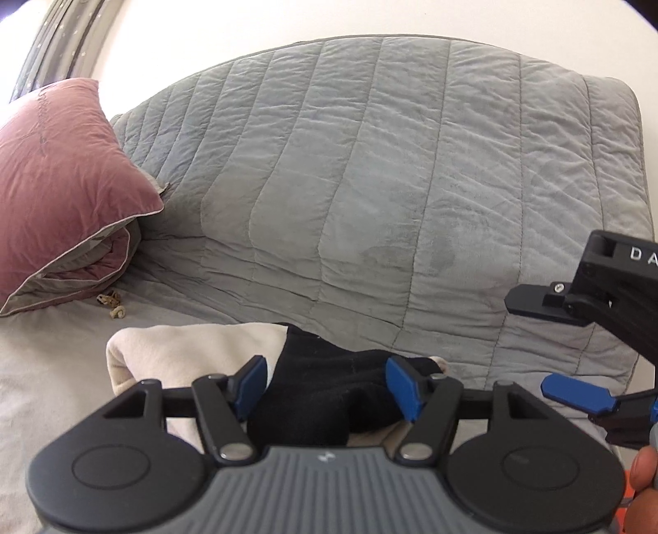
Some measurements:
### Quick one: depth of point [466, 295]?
38.1 centimeters.

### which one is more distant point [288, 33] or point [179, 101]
Point [179, 101].

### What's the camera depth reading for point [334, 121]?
49.4 centimeters.

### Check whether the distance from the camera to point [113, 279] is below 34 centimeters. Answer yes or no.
No.

